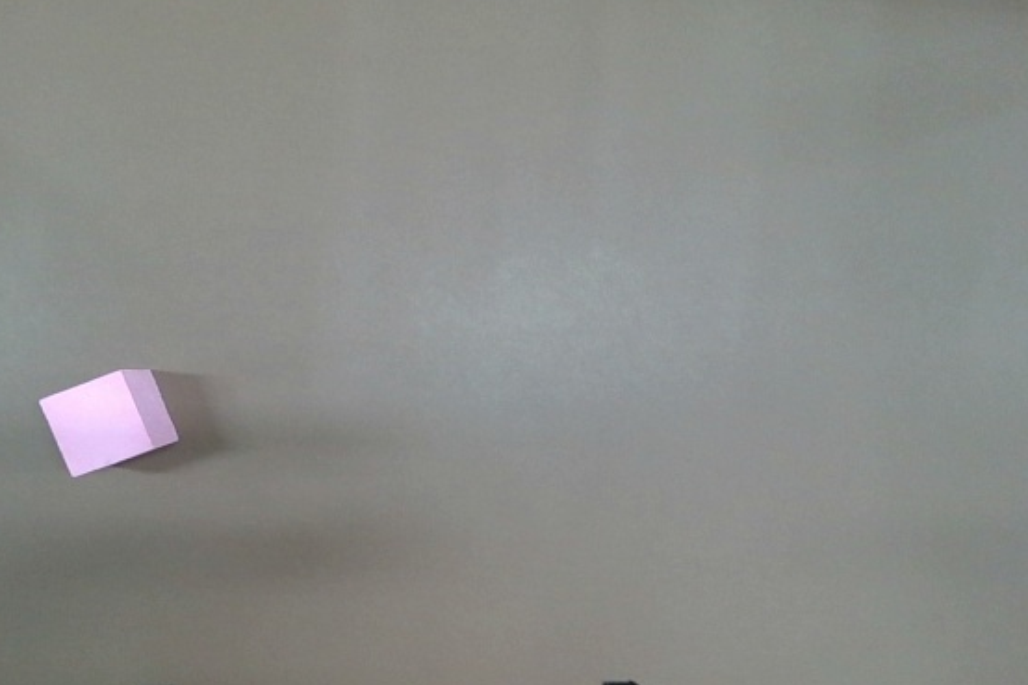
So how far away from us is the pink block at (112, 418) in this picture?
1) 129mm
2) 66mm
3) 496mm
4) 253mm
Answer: 3
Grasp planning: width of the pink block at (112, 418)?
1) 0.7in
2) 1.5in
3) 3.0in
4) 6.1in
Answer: 3
